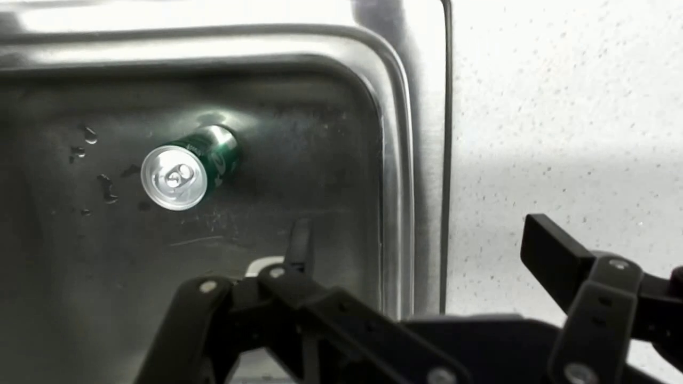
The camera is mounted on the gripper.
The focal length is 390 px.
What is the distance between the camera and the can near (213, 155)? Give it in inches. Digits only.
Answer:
13.8
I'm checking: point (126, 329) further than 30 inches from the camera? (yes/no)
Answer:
No.
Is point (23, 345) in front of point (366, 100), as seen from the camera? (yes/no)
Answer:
No.
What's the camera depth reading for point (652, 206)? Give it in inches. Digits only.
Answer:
11.8
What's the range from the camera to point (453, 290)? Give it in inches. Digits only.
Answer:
12.6
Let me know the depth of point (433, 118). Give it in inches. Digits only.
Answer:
10.9
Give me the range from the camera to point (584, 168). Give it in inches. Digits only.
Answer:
11.5
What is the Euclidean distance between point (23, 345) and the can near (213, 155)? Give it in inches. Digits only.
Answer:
11.2
